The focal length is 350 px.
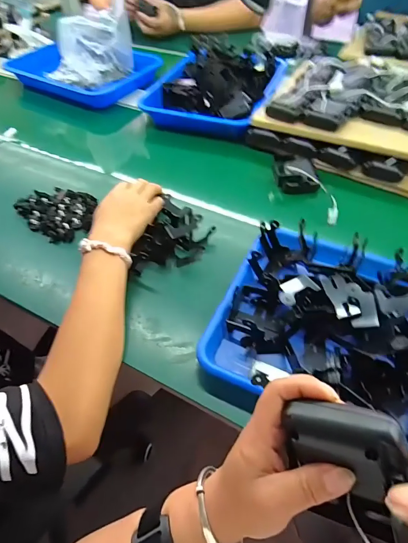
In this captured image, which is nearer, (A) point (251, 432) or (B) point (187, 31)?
(A) point (251, 432)

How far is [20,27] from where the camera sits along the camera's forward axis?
1026 mm

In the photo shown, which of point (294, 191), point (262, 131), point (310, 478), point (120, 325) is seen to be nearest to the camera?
point (310, 478)

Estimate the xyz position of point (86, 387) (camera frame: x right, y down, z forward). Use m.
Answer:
(-0.121, 0.119, 0.358)

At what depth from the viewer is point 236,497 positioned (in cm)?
23.3

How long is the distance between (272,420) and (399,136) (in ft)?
1.961

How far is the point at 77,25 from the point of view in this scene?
748mm

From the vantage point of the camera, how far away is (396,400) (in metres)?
0.369

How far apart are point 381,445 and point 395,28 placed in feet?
3.682

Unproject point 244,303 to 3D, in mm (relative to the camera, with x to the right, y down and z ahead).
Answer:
(53, 42, 457)

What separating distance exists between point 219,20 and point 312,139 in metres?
0.694

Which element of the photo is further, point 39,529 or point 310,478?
point 39,529

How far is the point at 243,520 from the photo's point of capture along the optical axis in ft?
0.776

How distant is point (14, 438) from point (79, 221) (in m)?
0.337

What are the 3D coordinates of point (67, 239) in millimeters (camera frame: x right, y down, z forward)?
(-214, -51, 547)

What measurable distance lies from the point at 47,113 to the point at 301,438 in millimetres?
1074

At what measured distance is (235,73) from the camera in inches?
31.44

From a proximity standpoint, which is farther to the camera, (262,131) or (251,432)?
(262,131)

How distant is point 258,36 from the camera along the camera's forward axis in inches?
40.33

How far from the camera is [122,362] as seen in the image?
1.343 feet

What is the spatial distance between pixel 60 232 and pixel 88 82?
0.547 metres

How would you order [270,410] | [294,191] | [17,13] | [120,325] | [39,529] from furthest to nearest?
1. [17,13]
2. [294,191]
3. [39,529]
4. [120,325]
5. [270,410]

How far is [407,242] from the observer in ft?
4.371
